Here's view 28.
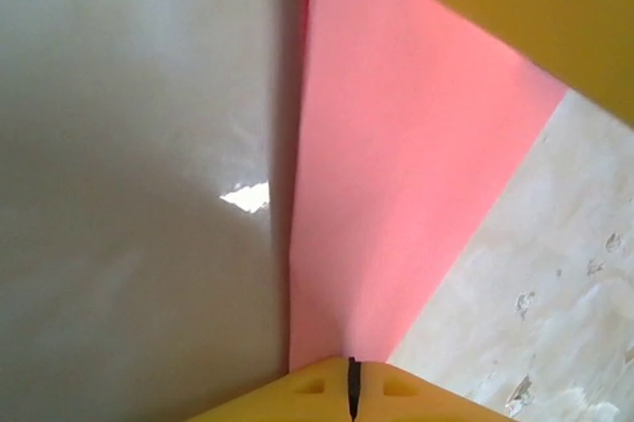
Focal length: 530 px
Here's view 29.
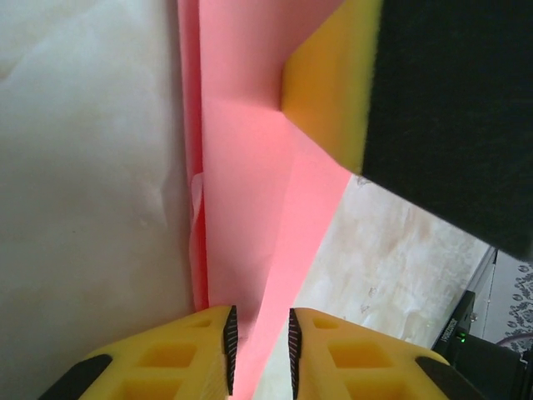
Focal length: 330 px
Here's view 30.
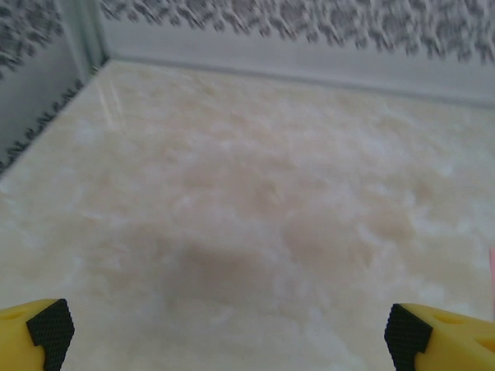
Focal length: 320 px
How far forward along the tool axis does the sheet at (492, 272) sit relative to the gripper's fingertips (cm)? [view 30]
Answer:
12.8
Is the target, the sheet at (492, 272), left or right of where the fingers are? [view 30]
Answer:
right
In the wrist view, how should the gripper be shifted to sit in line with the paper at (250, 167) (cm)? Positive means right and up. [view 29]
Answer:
(-0.4, 3.8)
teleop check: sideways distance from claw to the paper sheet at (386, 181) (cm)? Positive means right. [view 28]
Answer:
0.5
